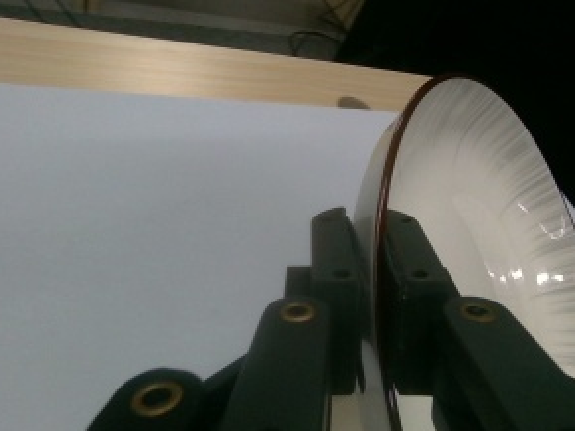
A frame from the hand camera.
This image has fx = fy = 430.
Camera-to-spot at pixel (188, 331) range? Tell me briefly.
About 24.5 centimeters.
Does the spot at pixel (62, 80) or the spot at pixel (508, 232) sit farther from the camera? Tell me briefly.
My answer is the spot at pixel (62, 80).
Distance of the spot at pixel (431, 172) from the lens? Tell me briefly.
Close to 18.2 centimeters.
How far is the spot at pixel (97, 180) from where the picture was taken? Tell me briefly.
Around 27.8 centimeters.
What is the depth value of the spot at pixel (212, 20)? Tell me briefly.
About 170.4 centimeters.
